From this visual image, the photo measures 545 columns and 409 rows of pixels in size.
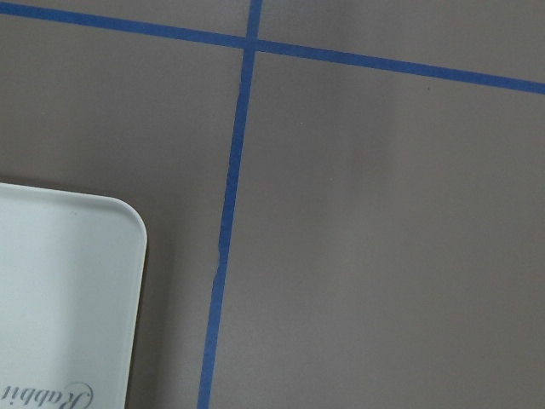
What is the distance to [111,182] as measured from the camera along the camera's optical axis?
13.32 inches

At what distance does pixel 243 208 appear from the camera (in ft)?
1.13

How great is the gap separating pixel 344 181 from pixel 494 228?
0.15m

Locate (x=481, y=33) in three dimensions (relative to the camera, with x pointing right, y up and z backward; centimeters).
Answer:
(19.1, 15.5, -35.8)

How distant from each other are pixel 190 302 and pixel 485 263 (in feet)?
0.88

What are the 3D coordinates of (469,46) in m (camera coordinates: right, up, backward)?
(0.180, 0.143, -0.357)

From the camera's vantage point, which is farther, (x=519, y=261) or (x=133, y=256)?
(x=519, y=261)

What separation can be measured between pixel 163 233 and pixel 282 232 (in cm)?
10.4

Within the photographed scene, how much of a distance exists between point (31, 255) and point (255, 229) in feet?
0.62

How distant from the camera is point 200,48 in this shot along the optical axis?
13.51 inches

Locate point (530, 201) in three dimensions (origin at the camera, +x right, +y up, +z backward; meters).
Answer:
(0.238, 0.001, -0.361)

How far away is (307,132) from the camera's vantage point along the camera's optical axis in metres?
0.35

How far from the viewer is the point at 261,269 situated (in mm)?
346

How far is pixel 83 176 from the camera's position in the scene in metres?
0.34

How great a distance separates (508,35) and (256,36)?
232 mm

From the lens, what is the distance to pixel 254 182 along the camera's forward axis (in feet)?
1.14

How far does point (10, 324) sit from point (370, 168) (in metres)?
0.34

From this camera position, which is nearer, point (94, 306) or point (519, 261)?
point (94, 306)

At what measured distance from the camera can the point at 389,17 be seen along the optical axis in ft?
1.16

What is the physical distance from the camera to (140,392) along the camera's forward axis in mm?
339
